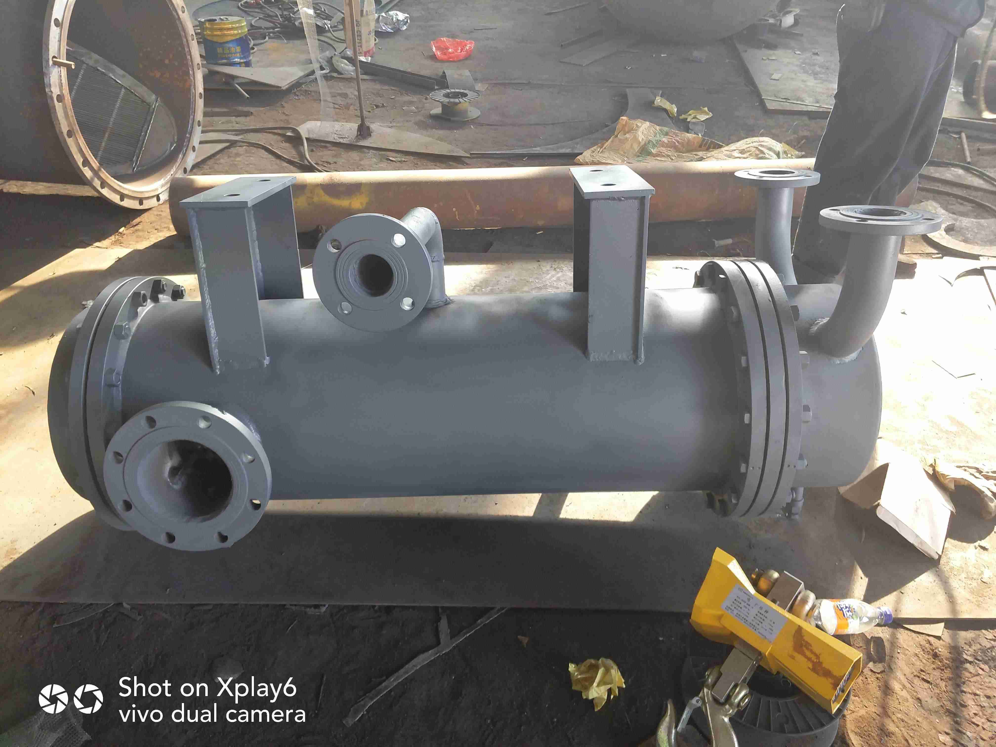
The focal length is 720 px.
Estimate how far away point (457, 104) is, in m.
3.839
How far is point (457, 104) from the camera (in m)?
3.839
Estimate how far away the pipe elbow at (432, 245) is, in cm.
122.9
